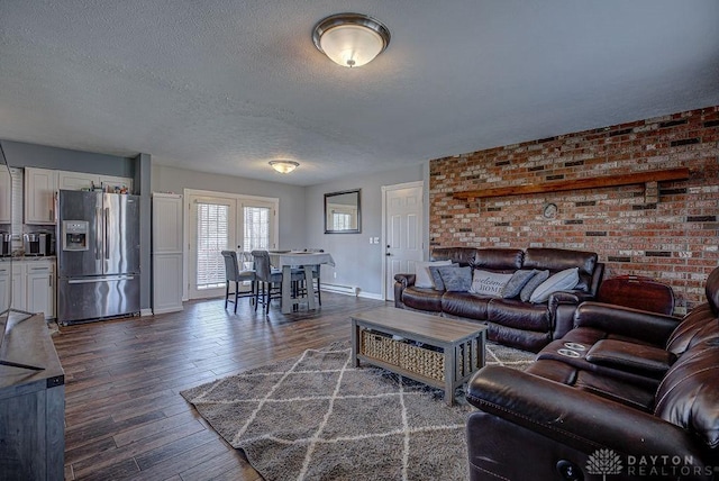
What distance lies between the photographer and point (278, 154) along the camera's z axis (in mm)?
5121

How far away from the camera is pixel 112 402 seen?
7.91ft

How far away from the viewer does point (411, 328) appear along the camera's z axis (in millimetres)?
2684

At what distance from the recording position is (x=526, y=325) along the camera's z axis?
3.36m

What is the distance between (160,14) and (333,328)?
3.48 meters

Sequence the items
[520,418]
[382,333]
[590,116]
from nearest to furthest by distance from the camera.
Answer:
1. [520,418]
2. [382,333]
3. [590,116]

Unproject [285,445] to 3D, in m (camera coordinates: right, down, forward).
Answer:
(-0.41, 1.14, 1.91)

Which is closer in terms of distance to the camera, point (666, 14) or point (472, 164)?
point (666, 14)

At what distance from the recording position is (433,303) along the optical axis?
13.7 ft

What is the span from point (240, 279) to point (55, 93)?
3.17 meters

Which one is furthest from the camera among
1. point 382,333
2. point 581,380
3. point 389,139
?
point 389,139

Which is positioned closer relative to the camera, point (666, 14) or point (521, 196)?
point (666, 14)

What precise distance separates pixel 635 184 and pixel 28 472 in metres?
5.03

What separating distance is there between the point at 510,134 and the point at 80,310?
237 inches

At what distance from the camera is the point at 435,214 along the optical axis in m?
5.49

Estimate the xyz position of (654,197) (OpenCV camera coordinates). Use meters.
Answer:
(3.05, -0.45, 3.54)

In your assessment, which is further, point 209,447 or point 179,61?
point 179,61

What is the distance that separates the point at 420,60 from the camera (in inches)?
96.4

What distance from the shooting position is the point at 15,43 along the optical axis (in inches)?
88.0

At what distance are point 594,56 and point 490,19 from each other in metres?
0.98

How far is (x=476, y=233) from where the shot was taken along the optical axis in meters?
5.01

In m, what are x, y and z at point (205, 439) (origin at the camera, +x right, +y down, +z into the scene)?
(-0.89, 1.15, 1.99)

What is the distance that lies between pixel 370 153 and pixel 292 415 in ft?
12.5
